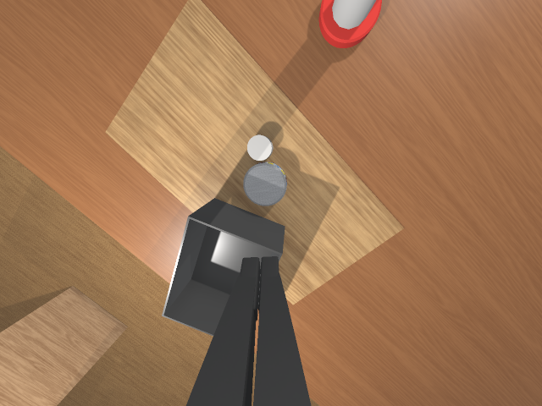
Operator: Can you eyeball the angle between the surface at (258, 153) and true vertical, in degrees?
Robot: 90°
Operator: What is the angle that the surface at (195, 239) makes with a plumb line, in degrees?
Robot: 0°
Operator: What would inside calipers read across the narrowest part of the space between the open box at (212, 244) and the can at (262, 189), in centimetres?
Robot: 3.4 cm
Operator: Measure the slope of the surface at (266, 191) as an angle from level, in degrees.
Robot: 0°
